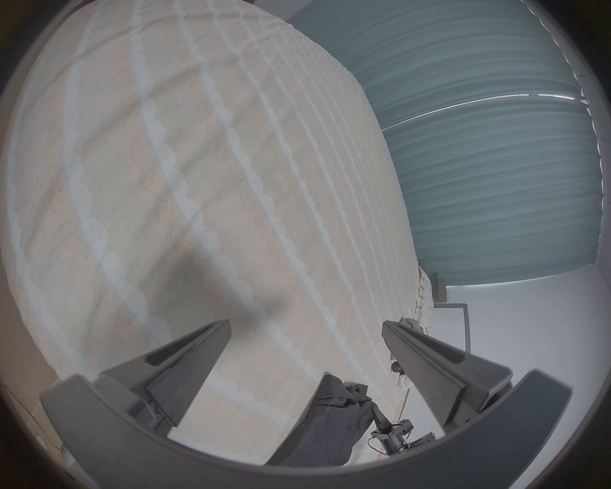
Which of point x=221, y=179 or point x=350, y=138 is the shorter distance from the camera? point x=221, y=179
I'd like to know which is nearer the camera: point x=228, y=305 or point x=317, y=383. point x=228, y=305
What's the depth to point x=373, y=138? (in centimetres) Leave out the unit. 65.9
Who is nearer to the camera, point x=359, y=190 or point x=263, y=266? point x=263, y=266
